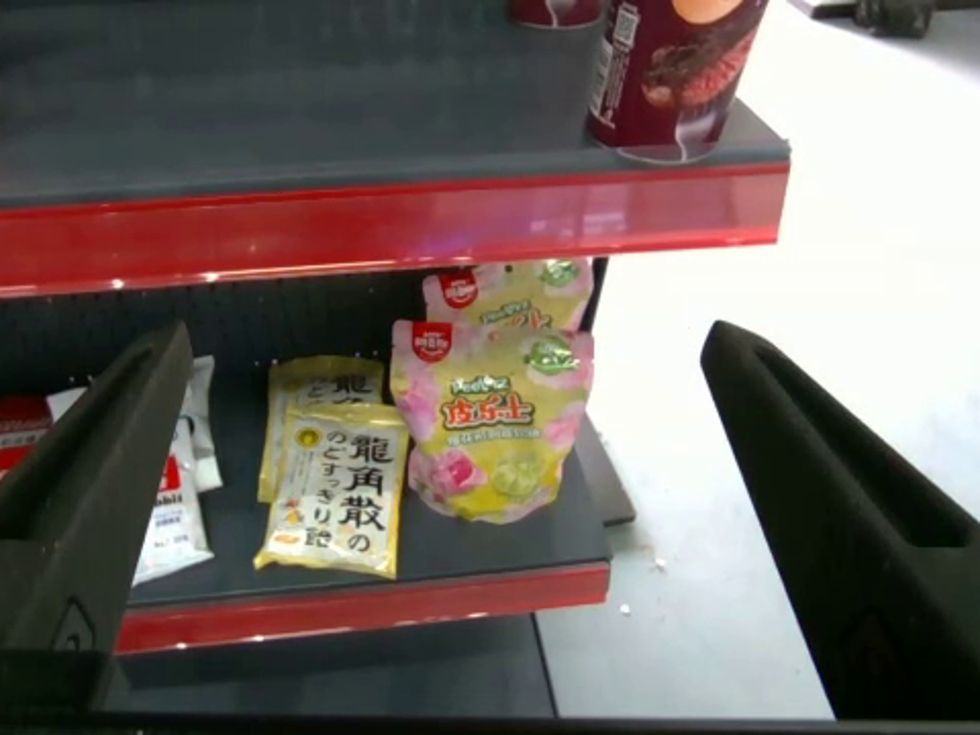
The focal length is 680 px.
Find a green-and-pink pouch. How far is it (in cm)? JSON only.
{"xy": [497, 399], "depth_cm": 60.2}
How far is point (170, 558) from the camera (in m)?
0.63
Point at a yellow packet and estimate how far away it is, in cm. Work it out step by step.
Pixel: (333, 491)
Edge pixels: (280, 482), (400, 494)
Size in the image = √((400 − 280)² + (494 − 482)²) = 121 px
Physical size ≈ 12.2 cm
Depth = focal length × physical size / size in the image = 680 × 12.2 / 121 = 68.6 cm
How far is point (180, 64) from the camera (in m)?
0.43
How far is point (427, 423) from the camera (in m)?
0.62
